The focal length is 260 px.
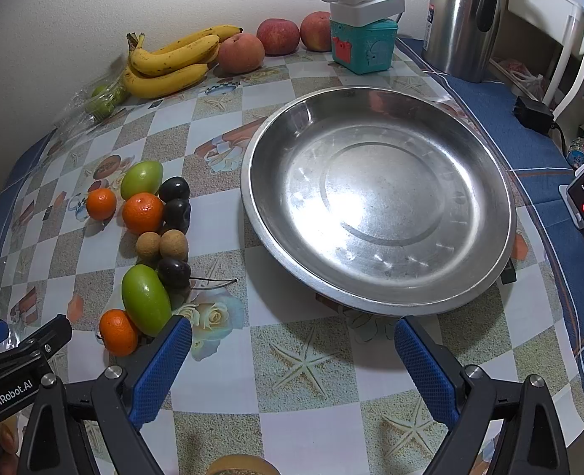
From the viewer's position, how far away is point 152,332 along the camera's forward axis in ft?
0.513

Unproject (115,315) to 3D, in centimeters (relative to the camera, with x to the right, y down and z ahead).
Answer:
(-13.3, 5.7, 15.5)

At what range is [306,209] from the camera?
0.211 meters

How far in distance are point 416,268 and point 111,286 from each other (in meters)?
0.266

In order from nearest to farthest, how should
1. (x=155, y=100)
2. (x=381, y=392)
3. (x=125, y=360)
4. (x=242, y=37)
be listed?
(x=381, y=392) < (x=125, y=360) < (x=242, y=37) < (x=155, y=100)

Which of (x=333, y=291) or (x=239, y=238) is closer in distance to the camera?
(x=333, y=291)

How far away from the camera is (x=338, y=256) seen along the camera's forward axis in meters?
0.190

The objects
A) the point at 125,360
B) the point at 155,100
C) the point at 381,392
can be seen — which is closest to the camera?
the point at 381,392

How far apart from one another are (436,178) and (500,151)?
0.128 m

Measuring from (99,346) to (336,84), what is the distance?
403mm

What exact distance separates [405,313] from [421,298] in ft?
0.066

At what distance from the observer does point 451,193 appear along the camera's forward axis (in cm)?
20.5

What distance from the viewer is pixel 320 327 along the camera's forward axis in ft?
0.549

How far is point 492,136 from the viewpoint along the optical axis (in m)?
0.240

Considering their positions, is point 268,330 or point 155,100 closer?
point 268,330

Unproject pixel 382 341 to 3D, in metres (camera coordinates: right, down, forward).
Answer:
(0.062, 0.070, 0.158)

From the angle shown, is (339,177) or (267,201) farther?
(339,177)

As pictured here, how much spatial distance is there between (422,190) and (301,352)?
0.561 ft

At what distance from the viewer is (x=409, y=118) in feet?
0.775

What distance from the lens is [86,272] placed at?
8.14 inches

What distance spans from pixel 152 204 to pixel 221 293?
100 millimetres

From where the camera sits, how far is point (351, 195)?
215 millimetres

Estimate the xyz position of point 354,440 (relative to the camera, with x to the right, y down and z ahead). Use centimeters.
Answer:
(4.1, 13.2, 12.7)
